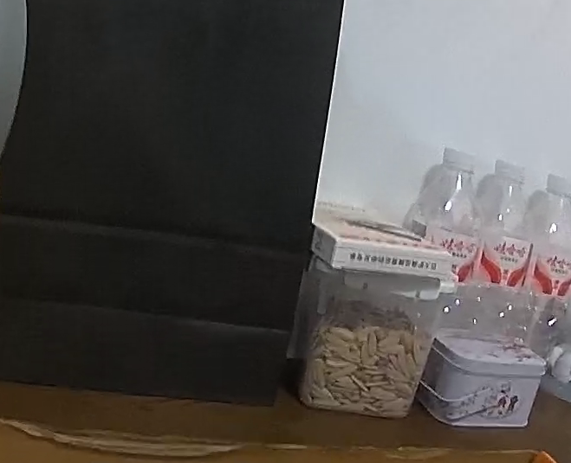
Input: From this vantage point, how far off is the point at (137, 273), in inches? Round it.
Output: Approximately 18 inches.
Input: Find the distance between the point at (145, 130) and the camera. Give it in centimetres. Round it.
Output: Estimated at 45 centimetres.
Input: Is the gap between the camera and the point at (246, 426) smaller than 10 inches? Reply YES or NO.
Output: NO
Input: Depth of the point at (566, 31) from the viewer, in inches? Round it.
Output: Maybe 25 inches.
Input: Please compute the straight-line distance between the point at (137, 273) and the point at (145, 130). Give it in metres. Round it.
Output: Best guess: 0.11 metres.
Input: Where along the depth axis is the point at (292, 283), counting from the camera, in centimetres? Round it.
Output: About 49 centimetres from the camera.
